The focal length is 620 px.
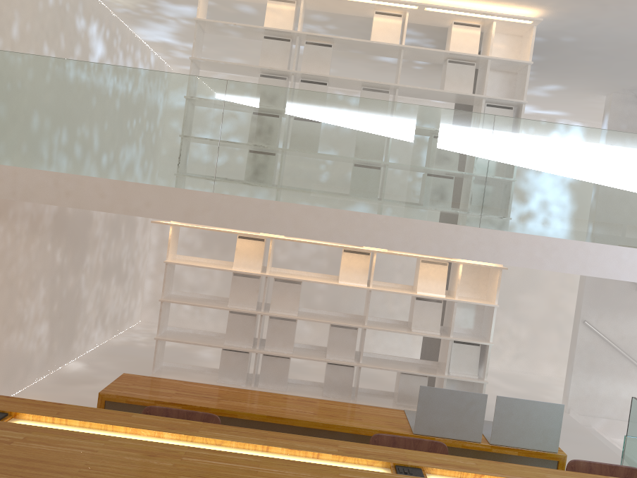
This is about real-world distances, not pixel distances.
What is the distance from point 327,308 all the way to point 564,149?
5783 millimetres

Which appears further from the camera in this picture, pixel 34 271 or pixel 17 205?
pixel 34 271

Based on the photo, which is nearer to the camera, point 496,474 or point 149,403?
point 496,474

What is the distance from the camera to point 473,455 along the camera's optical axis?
4231mm

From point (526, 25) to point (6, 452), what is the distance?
4972 millimetres

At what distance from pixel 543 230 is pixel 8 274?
4316 mm

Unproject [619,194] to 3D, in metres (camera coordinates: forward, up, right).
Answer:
(4.20, 0.30, 2.03)

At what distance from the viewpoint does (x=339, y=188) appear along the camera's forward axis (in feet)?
13.8

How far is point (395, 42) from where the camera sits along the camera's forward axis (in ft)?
17.4

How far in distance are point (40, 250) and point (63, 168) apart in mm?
1941

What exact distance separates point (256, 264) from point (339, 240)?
147cm

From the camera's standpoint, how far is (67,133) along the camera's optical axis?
4.23 metres

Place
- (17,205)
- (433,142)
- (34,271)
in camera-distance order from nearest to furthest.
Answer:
(433,142)
(17,205)
(34,271)

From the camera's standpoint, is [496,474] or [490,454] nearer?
[496,474]

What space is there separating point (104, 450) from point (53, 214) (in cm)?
462

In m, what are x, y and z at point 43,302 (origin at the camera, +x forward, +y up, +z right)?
(6.08, -0.62, -2.67)

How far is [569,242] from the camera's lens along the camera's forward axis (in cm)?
411

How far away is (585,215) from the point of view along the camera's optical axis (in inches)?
166

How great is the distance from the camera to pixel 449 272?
258 inches

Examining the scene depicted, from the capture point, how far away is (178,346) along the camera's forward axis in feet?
27.4

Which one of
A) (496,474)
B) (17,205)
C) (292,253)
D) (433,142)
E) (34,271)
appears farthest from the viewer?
(292,253)

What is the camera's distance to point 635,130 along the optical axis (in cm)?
743

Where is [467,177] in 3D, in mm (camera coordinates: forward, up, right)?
(4206, 416, 1005)
